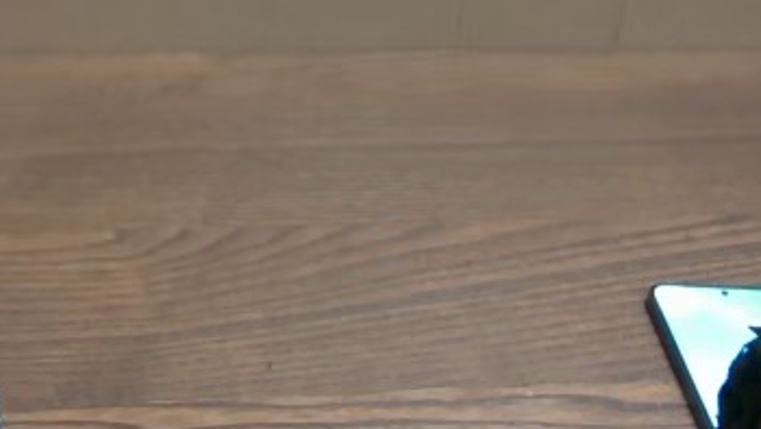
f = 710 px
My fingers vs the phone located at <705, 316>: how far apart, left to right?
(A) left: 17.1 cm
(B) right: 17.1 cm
B
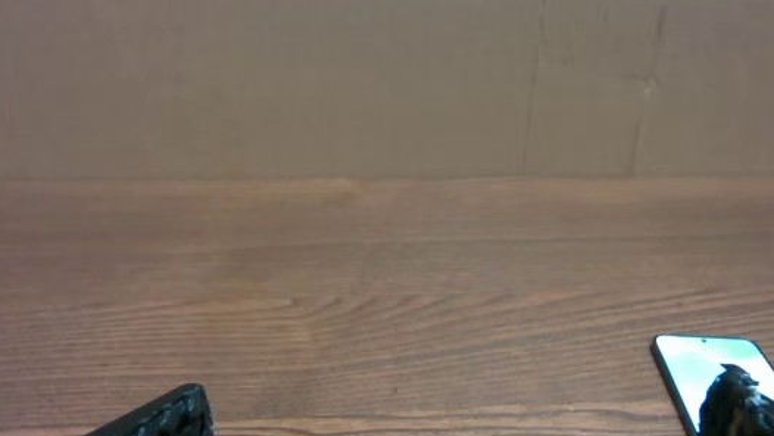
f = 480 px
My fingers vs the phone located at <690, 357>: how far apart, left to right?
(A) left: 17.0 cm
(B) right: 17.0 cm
B
